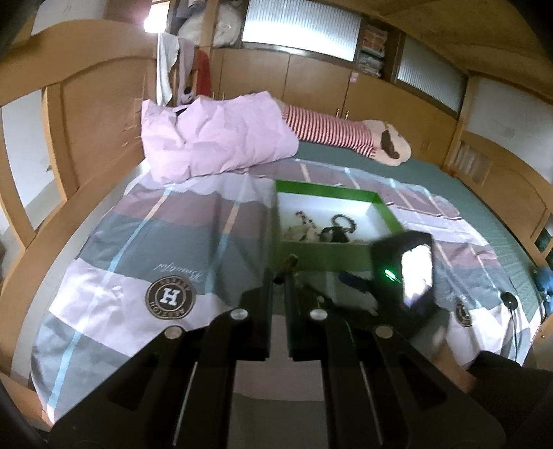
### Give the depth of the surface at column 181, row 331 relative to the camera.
64 millimetres or so.

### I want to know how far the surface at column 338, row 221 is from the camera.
Its depth is about 504 millimetres.

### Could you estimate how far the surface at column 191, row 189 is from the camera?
514 millimetres from the camera.

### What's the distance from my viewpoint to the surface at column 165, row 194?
Close to 481 millimetres.

